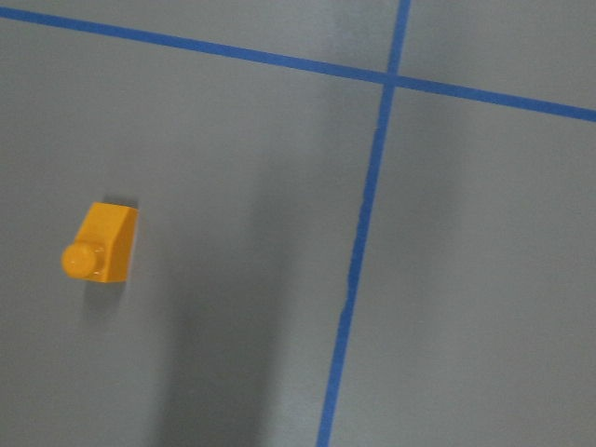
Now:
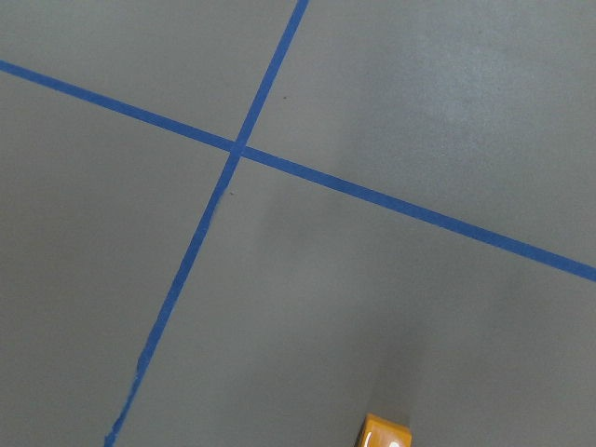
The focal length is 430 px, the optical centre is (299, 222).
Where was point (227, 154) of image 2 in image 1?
out of view
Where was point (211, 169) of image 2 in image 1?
out of view
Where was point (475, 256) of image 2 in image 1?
[179, 62]
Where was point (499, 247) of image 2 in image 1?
[197, 51]
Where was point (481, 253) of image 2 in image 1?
[184, 59]
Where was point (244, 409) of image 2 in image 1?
[2, 225]
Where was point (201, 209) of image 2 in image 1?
out of view
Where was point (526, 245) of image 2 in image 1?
[219, 45]
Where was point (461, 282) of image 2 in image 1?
[169, 86]
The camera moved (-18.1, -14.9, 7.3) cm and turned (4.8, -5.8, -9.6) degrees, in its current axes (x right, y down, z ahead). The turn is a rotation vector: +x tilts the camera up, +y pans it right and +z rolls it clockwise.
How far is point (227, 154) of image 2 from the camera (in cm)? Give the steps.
In image 1: out of view, so can't triangulate
Depth by eye ≈ 37.3 cm
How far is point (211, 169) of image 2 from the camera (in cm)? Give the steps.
In image 1: out of view, so can't triangulate
Depth by eye ≈ 37.2 cm
